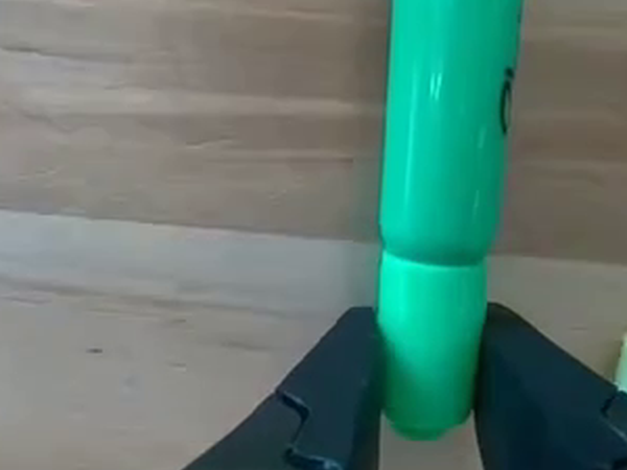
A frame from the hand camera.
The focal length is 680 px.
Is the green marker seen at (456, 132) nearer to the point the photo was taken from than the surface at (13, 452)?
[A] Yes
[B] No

A

